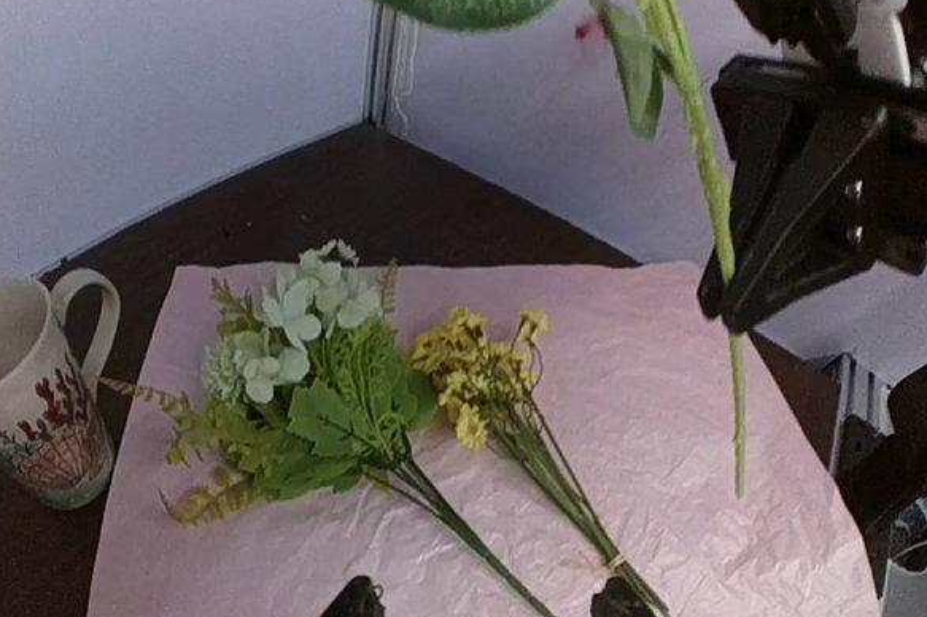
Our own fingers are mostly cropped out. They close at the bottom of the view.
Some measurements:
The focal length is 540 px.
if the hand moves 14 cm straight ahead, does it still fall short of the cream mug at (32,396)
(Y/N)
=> N.
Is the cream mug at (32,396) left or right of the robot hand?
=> Left, judging by the image.
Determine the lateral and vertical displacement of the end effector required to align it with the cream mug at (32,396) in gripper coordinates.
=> Go 23.3 cm to the left and 3.1 cm down.
